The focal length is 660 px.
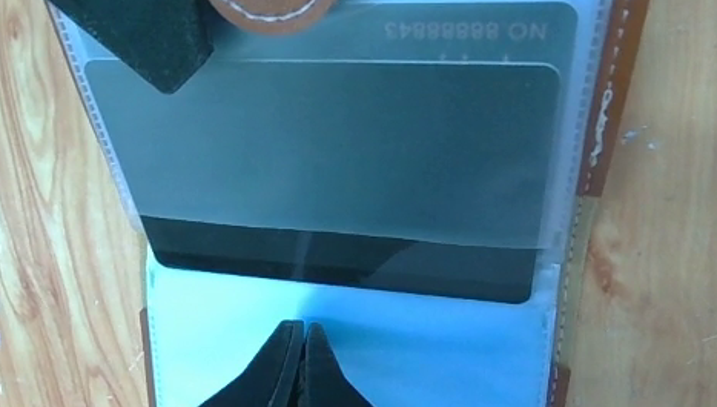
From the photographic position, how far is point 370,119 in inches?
4.54

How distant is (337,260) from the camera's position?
136mm

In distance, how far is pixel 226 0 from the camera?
0.322ft

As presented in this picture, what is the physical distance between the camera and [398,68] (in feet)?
0.358

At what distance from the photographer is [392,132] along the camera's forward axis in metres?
0.116

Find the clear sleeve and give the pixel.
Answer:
(450, 377)

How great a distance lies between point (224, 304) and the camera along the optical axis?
0.489 feet

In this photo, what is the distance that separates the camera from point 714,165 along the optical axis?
5.25 inches

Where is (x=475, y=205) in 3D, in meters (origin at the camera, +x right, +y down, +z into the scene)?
(0.021, 0.000, 0.122)

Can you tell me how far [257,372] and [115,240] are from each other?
0.078m

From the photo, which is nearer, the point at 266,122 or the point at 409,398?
the point at 266,122

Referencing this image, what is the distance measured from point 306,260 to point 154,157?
3.7 cm

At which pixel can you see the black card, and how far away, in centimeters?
(343, 261), 13.6 centimeters

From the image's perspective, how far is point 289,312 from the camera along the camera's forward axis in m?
0.147

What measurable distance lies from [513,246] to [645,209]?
0.107 feet

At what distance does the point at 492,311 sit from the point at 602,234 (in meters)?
0.029

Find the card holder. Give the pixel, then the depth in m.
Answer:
(619, 39), 0.105 m

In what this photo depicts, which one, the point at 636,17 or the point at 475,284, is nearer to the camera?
the point at 636,17

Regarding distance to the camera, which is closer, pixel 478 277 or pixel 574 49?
pixel 574 49

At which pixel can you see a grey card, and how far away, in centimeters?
(450, 31), 10.4 centimeters

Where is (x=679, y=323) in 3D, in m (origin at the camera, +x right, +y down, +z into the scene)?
(0.068, 0.026, 0.141)

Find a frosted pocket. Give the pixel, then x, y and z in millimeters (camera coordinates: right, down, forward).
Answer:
(327,146), at (-6, -10, 120)
